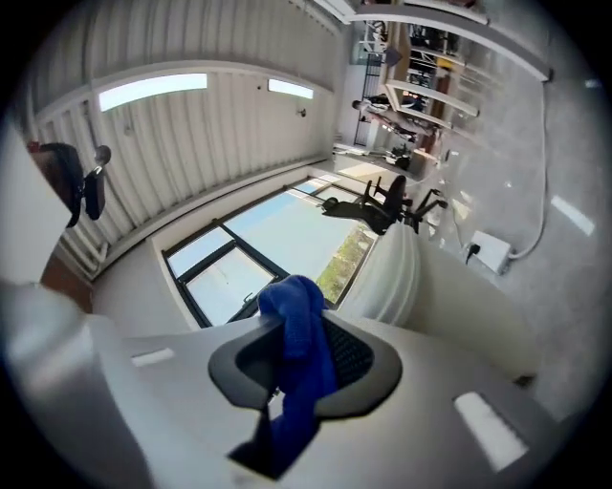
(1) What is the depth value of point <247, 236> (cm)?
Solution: 196.1 centimeters
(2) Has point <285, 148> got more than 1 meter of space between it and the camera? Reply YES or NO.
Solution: YES
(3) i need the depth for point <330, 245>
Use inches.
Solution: 77.1 inches
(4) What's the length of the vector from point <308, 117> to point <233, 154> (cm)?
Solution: 213.7 centimeters
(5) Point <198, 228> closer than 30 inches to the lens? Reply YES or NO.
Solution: NO
